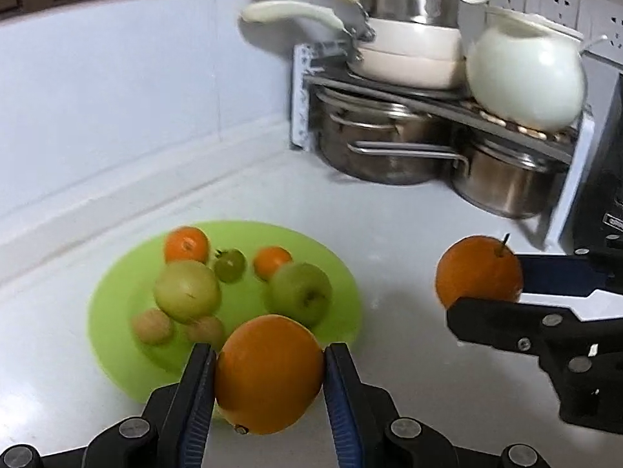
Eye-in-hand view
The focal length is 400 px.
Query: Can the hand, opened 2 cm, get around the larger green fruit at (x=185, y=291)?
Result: No.
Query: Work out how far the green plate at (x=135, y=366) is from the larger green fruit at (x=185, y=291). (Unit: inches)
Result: Approximately 2.7 in.
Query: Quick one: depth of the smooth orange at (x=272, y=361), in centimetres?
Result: It's 10.5 cm away.
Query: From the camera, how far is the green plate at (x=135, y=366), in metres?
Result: About 0.265 m from the camera.
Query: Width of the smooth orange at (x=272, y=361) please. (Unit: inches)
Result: About 1.2 in.
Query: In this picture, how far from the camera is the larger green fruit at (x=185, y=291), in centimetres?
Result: Close to 29.1 cm.
